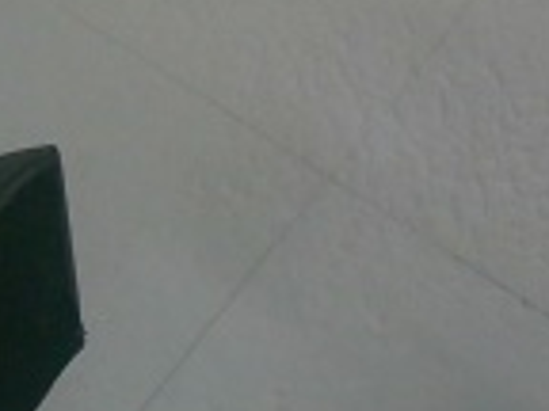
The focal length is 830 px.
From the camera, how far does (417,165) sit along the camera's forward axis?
19.3cm

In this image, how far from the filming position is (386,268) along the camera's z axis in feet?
0.607

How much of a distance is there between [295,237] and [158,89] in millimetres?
58

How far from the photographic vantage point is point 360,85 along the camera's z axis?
206mm

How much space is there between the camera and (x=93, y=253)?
8.05 inches

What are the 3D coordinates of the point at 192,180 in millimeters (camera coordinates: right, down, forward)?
(-19, -6, 206)

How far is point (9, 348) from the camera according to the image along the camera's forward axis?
0.278 ft

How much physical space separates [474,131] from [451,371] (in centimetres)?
5.7

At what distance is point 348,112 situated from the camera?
204 mm

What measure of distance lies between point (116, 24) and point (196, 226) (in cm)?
6.8

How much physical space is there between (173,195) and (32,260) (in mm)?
118

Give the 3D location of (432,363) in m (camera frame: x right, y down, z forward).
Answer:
(0.034, 0.033, 0.174)

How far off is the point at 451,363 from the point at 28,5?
15.5 cm

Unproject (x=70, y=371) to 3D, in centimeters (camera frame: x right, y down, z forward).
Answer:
(-4.3, 3.6, 19.3)

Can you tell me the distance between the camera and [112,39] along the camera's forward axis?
23.0 cm

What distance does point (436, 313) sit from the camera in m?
0.178

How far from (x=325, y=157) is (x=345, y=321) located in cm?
4.1

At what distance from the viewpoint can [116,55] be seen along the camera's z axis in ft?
0.746
